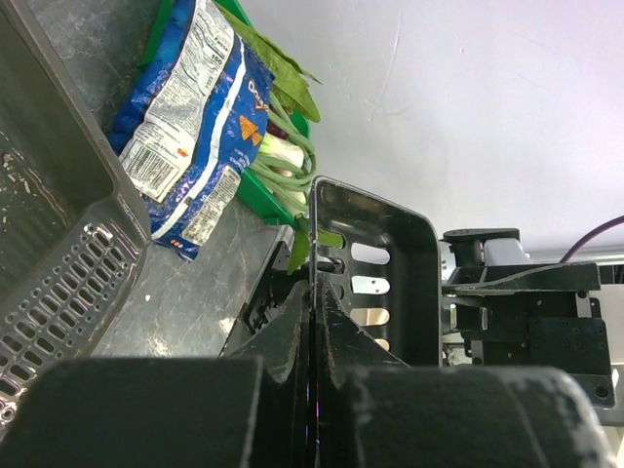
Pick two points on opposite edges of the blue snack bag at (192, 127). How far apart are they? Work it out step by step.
True span ≈ 16.0 cm
Edge pixels: (130, 95), (253, 158)
Span in pixels = √((253 - 130)² + (158 - 95)²) = 138 px
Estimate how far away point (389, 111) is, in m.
0.751
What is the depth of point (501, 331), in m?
0.306
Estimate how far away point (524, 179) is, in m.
0.788
